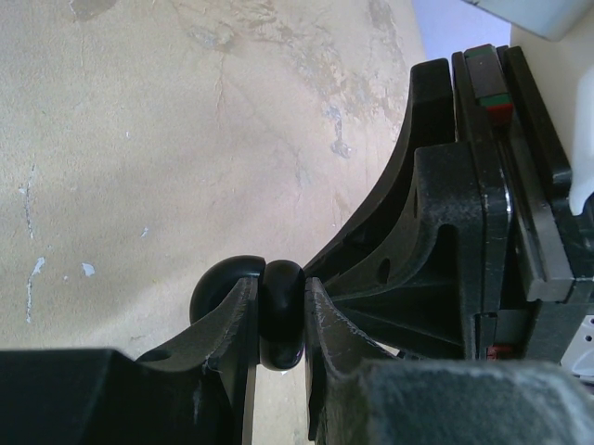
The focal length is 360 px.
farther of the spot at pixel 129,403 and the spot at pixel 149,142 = The spot at pixel 149,142
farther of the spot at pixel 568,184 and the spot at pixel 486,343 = The spot at pixel 486,343
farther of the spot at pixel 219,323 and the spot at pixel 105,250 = The spot at pixel 105,250
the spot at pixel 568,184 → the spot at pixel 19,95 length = 22.5 centimeters
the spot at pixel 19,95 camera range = 17.5 centimeters
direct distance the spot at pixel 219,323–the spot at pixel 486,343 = 9.1 centimeters
